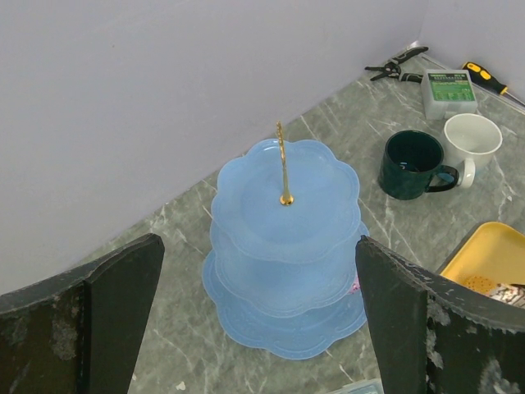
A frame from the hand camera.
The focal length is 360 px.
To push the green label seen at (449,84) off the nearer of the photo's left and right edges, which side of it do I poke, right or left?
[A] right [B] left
B

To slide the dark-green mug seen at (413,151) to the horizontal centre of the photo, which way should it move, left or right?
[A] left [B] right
A

